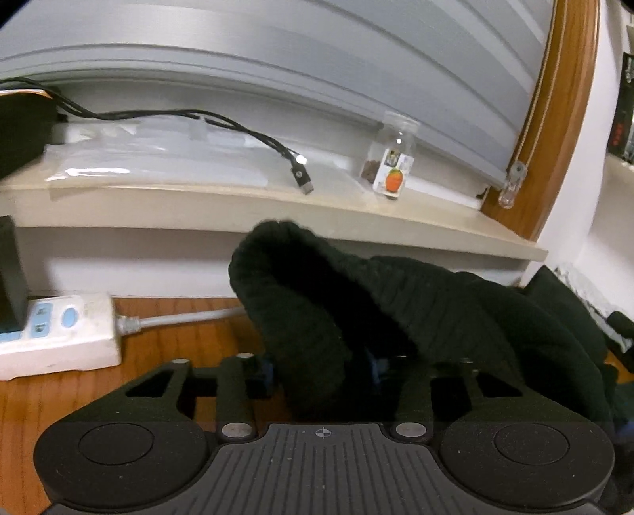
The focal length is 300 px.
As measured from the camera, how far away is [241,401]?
0.069 metres

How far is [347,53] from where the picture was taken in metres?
0.240

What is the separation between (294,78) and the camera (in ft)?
0.769

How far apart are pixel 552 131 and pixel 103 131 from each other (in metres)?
0.623

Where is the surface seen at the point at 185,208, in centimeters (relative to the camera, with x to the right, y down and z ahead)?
(-8.2, -3.4, 16.3)

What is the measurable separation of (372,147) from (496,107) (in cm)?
25.6

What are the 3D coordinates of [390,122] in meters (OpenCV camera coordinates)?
(0.068, -0.143, 0.269)

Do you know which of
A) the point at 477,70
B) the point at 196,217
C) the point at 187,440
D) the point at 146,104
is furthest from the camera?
the point at 477,70

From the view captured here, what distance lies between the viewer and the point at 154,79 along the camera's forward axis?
183 millimetres

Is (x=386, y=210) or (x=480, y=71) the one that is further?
(x=480, y=71)

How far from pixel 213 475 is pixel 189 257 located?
0.682ft

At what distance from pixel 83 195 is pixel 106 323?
0.082 m

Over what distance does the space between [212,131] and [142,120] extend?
6.7 centimetres

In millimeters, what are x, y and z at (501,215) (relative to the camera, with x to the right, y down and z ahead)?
(330, -91, 472)

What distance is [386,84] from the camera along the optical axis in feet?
0.903

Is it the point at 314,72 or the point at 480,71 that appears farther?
the point at 480,71

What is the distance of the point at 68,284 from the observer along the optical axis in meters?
0.179

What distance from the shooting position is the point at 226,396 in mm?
72

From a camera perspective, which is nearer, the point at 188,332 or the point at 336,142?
the point at 188,332

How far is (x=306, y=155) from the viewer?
0.301 m

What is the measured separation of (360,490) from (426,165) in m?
0.417

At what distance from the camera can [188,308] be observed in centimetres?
23.1

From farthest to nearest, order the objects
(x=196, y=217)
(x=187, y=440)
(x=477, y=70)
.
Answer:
1. (x=477, y=70)
2. (x=196, y=217)
3. (x=187, y=440)
